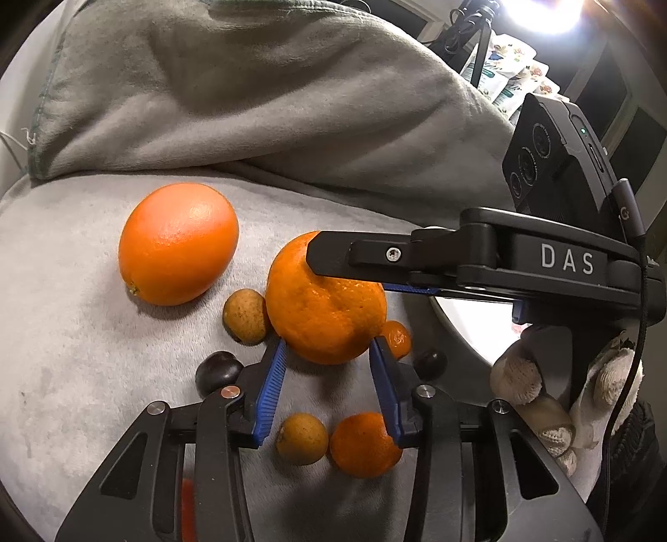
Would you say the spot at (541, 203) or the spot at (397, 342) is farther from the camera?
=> the spot at (397, 342)
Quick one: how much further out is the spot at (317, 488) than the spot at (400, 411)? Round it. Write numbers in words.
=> three centimetres
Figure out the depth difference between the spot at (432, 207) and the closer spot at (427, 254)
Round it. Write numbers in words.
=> twenty-three centimetres
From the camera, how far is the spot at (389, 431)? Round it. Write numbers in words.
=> seven centimetres
